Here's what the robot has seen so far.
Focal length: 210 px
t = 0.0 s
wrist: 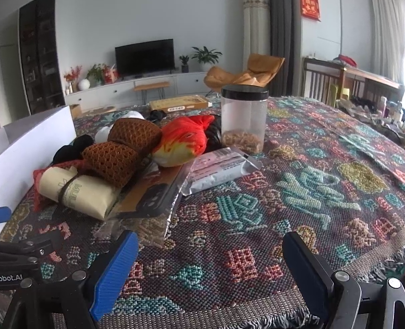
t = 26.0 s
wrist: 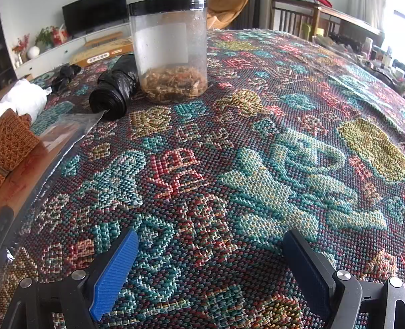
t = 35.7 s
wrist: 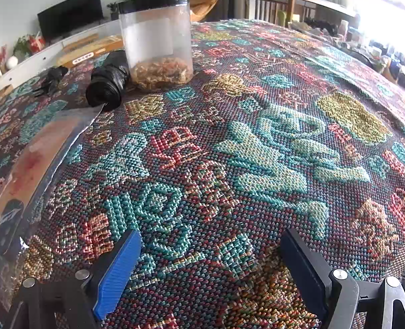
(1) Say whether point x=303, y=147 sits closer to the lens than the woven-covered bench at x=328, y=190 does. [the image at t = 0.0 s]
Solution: no
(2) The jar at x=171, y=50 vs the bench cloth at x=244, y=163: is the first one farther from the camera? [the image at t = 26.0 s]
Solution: yes
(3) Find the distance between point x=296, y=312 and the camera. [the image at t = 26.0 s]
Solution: about 79mm
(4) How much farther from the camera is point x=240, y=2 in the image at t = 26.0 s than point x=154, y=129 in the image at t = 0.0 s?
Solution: 1289mm
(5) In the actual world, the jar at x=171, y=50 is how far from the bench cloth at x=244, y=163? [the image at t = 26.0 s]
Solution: about 133mm
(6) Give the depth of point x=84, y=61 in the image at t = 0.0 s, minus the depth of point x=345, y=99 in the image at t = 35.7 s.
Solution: 2284mm
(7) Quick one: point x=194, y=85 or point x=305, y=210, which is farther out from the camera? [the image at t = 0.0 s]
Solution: point x=194, y=85
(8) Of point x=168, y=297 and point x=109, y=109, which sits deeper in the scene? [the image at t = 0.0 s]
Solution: point x=109, y=109
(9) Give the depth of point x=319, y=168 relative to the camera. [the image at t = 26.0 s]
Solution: about 147mm
